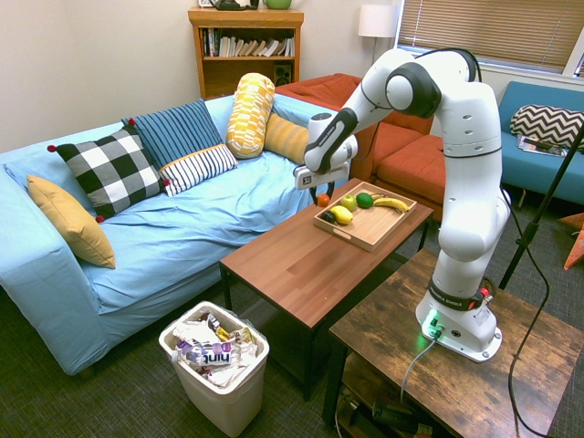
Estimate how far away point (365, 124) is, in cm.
95.4
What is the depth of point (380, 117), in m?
0.94
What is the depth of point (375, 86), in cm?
87.6
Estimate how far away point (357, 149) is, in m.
1.14
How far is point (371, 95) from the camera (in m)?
0.91
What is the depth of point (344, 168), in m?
1.29
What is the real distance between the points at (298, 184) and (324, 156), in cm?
23.5
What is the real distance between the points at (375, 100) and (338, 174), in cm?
42.2
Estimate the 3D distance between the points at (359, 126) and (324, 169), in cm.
18.2
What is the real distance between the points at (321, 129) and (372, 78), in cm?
28.8
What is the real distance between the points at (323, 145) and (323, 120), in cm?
13.3
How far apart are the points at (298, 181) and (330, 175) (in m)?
0.12
